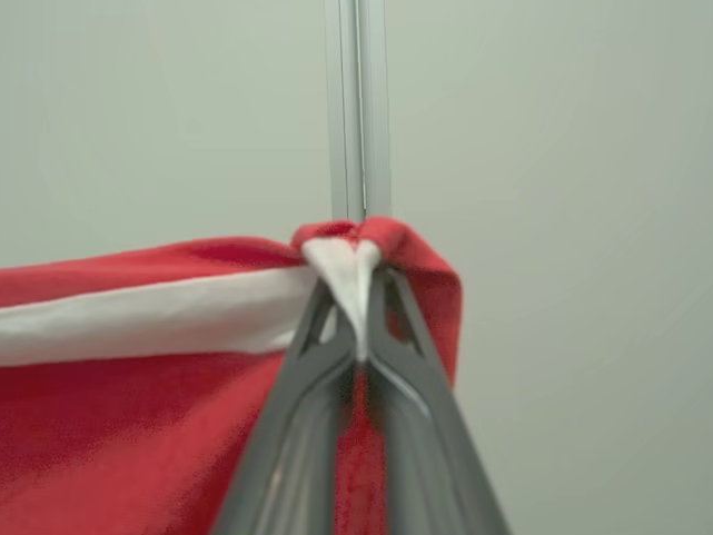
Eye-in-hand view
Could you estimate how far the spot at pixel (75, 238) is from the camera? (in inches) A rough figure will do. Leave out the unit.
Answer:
30
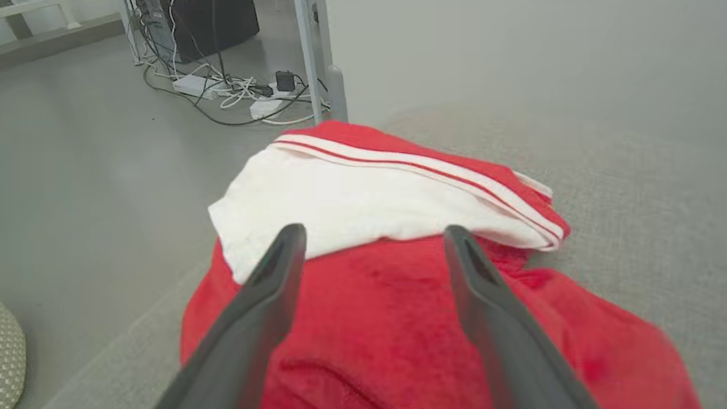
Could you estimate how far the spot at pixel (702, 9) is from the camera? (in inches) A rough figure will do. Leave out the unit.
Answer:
17
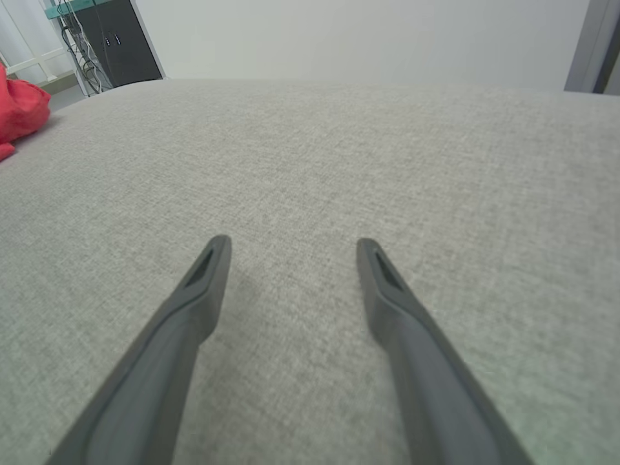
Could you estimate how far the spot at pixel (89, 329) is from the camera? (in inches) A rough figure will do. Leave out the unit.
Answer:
4
